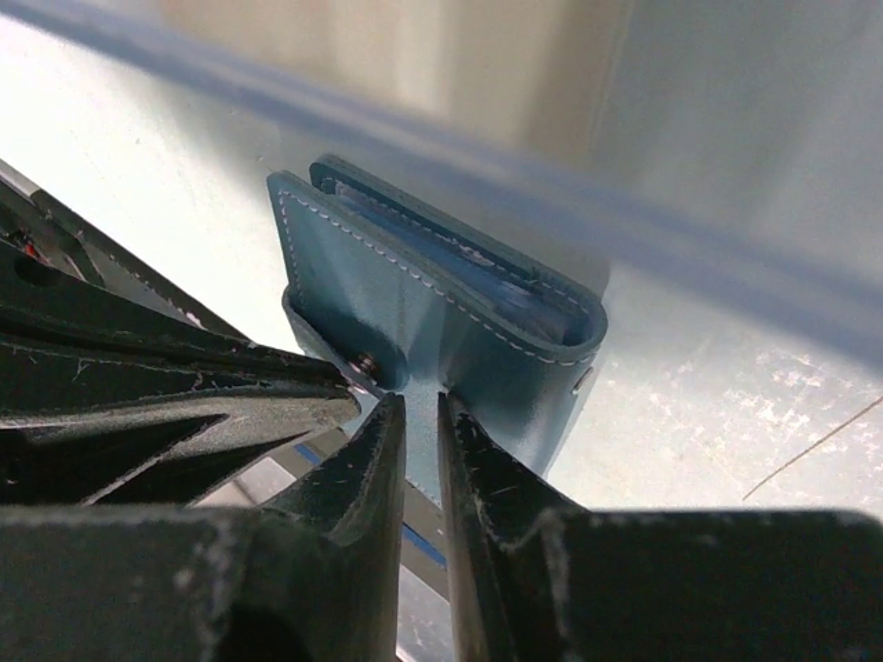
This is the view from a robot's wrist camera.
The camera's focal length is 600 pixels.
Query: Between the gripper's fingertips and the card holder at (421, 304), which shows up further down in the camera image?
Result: The gripper's fingertips are further down in the camera image.
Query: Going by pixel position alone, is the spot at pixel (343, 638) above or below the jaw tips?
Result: In the image, the spot at pixel (343, 638) is below the jaw tips.
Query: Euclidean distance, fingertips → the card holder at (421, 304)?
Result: Distance is 3.5 centimeters.
